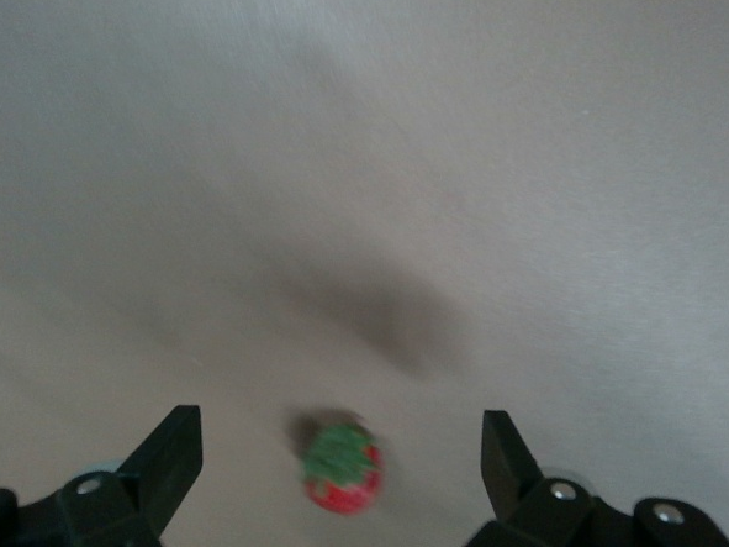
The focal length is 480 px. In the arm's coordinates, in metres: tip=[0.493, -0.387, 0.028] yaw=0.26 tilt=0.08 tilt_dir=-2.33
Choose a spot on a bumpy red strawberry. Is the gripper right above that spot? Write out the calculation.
Bumpy red strawberry: at (342, 463)
Spot straight below the gripper: (353, 396)
Gap right in the image ≈ -0.004 m
Gap up in the image ≈ -0.023 m
Image right, in the arm's axes = (cos(yaw), sin(yaw)) = (cos(0.26), sin(0.26)) = (0.966, 0.257)
Image up, in the arm's axes = (-sin(yaw), cos(yaw)) = (-0.257, 0.966)
Move = gap right × image right + gap up × image up = -0.004 × (0.966, 0.257) + (-0.023) × (-0.257, 0.966) = (0.002, -0.023) m
New position = tip + move = (0.493, -0.387) + (0.002, -0.023) = (0.495, -0.410) m
Distance to move = √(0.002² + (-0.023)²) = 0.023 m
Lined up (within 0.02 m)? 0.023 ≥ 0.02, so no
